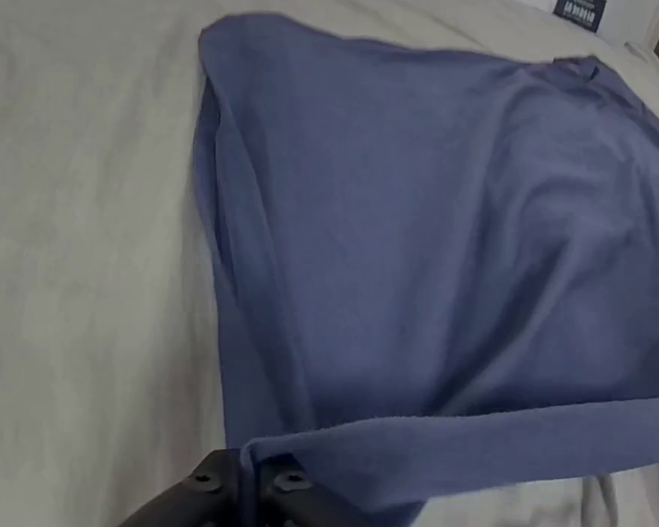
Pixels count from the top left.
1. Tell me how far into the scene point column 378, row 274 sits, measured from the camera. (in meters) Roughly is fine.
Looks like 0.21 m.
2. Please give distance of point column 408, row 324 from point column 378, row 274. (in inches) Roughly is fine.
Approximately 1 in.
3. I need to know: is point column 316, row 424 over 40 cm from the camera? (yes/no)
No.
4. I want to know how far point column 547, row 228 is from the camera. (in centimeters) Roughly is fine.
26 cm from the camera.
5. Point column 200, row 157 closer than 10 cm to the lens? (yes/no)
No.
